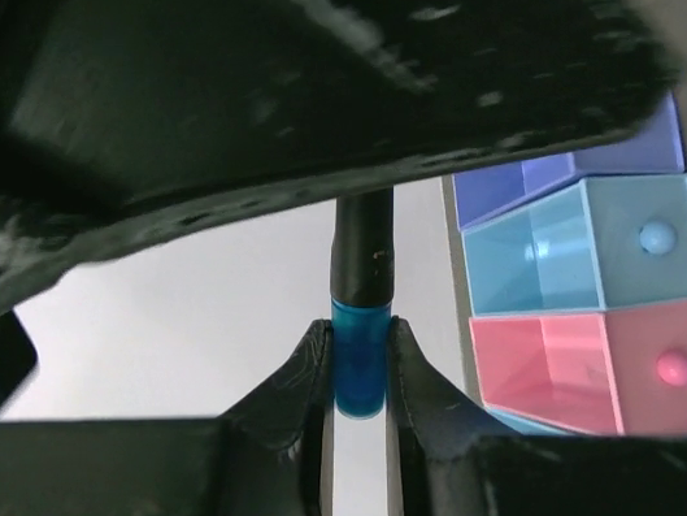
Prompt: Does pixel (272, 254) fall at a range of less than 15 inches from the camera?
Response: Nope.

Prompt: I need to know which is nearer the camera, pixel (409, 369) or pixel (631, 345).
Response: Pixel (409, 369).

Prompt: the depth at pixel (374, 208)? [inches]
Response: 4.7 inches.

